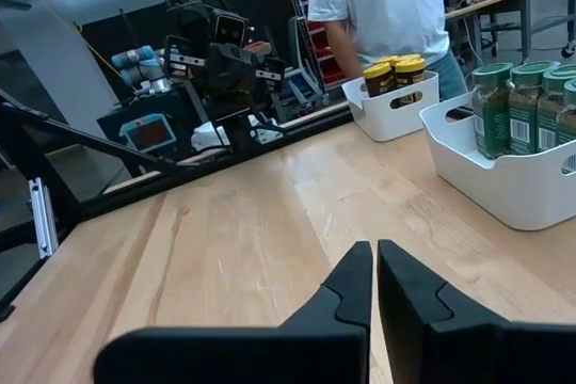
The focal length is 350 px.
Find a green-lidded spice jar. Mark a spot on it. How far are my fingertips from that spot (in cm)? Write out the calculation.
Where the fingertips would meet: at (371, 252), depth ~ 10.9 cm
Green-lidded spice jar: at (494, 85), depth ~ 38.9 cm
Forward = object depth - fingertip depth = 38.9 - 10.9 = 28.0 cm
Right of the fingertips ~ 16.6 cm
Down from the fingertips ~ -14.1 cm
Distance = sqrt(forward**2 + right**2 + down**2) = sqrt(28.0**2 + 16.6**2 + (-14.1)**2) = 35.5 cm
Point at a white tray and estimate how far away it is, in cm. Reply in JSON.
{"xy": [521, 187], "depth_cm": 28.8}
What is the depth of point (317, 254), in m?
0.373
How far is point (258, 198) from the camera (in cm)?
53.9
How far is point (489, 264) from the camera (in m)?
0.293
